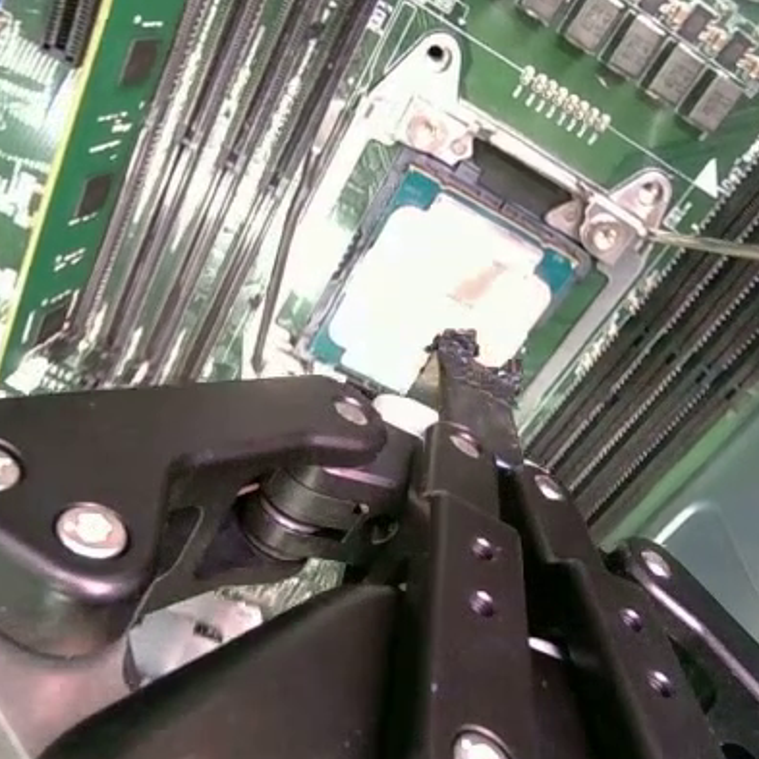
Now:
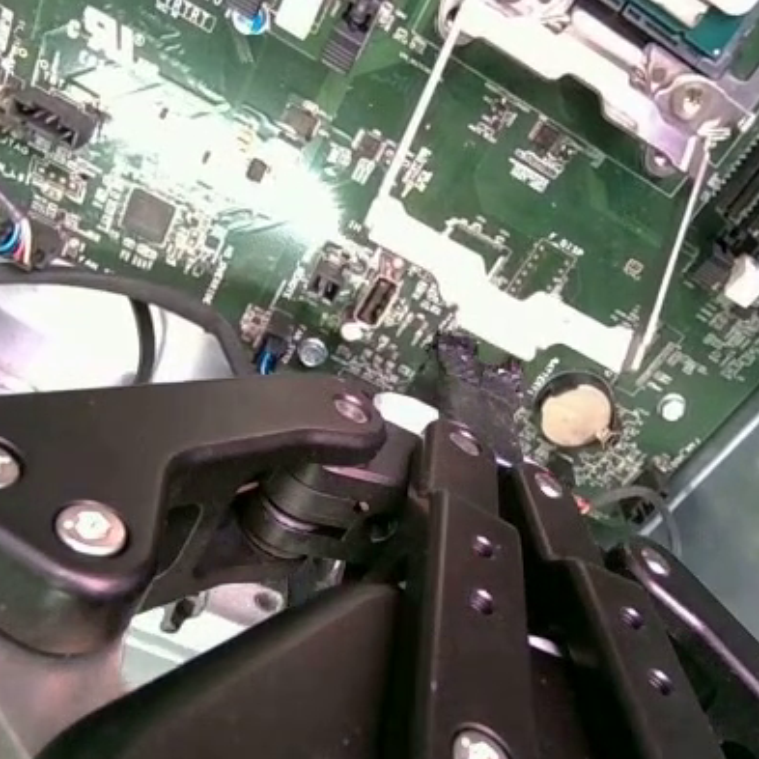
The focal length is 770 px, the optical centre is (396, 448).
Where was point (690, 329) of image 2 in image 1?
hidden
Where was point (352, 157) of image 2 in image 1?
hidden
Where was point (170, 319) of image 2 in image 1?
hidden
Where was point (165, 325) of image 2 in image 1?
hidden
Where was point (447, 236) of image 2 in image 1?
hidden
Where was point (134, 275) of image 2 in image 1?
hidden
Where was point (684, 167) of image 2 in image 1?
hidden
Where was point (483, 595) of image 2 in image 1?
on the gripper
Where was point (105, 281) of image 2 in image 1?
out of view
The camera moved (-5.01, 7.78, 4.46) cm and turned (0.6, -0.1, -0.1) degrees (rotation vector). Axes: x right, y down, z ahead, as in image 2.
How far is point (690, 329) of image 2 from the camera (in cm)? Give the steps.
Match in image 1: hidden, so can't triangulate
Estimated depth: about 20.1 cm
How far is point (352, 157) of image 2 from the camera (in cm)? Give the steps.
Match in image 1: hidden, so can't triangulate
Estimated depth: about 17.9 cm
